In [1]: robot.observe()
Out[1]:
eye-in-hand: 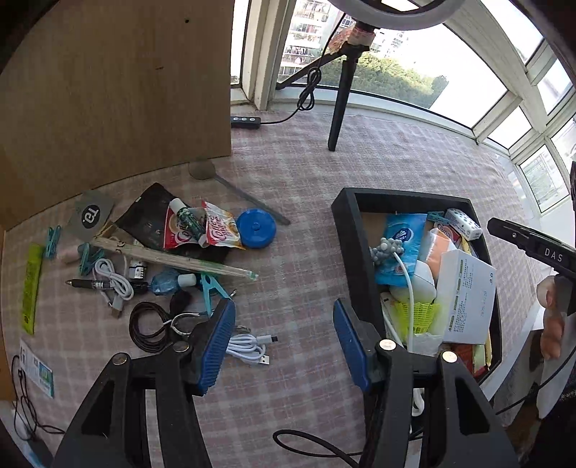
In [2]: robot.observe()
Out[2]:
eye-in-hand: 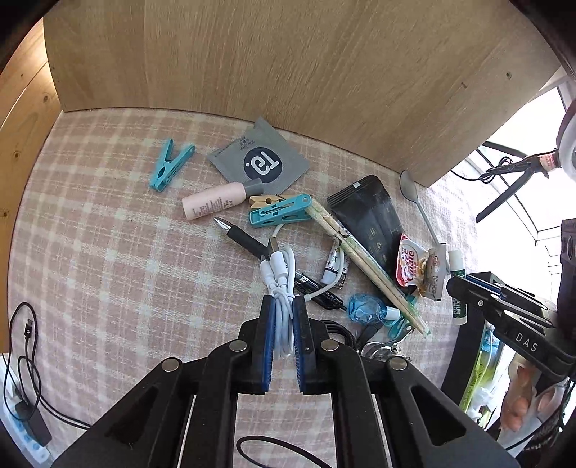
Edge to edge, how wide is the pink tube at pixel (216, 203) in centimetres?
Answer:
2.3 cm
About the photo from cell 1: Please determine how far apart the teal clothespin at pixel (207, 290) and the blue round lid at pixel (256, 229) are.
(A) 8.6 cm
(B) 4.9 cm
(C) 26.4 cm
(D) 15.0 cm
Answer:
(A)
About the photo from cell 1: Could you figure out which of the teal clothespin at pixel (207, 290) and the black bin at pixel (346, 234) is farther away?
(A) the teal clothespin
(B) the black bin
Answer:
(B)
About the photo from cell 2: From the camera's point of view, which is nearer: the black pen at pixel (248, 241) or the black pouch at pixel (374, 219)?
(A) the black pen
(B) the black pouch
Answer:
(A)
